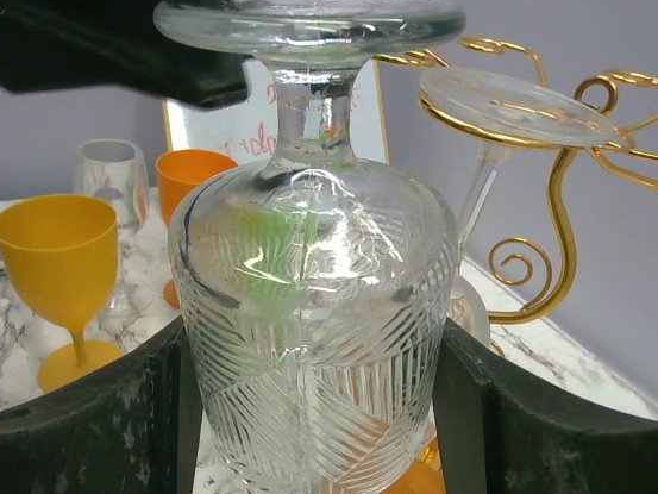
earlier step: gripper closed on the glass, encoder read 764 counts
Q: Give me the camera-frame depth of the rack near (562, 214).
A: 27.3 centimetres
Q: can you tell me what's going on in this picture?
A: a dark gripper is holding an upside-down clear patterned glass over a marbled surface, with yellow, orange and clear goblets and a gold wire rack behind it.
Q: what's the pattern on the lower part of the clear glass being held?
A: etched slanting lines, like leaves
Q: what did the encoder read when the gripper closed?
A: 764 counts
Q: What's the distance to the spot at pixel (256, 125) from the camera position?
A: 69.0 centimetres
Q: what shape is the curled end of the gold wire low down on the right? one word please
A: spiral
